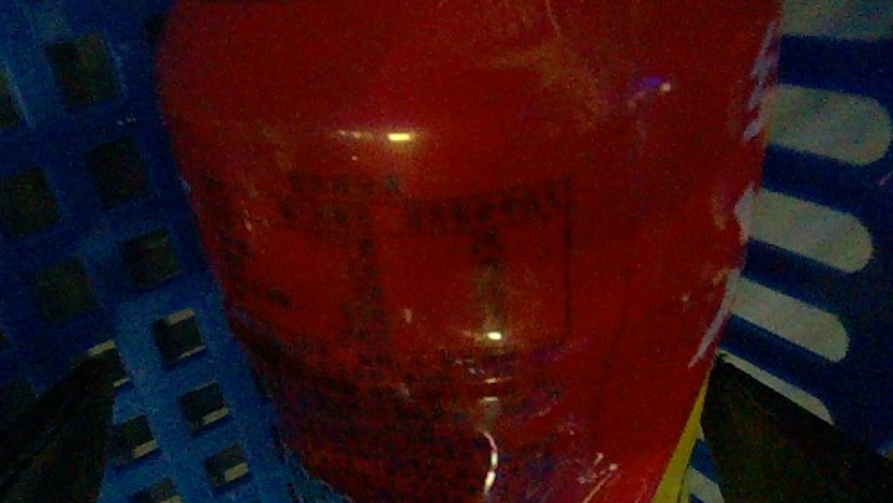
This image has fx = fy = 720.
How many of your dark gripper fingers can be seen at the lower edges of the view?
Two gripper fingers are visible.
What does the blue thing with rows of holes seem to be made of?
Plastic
Estimate the distance from the camera to the spot @ (466, 236). Reply in plain English.
It's about 6.1 cm away.
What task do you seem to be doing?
Picking up or placing a red packaged item in a basket
how much to nudge the hand left or right for the spot @ (466, 236)
Reply in plain English.
Just about 0.3 cm right.
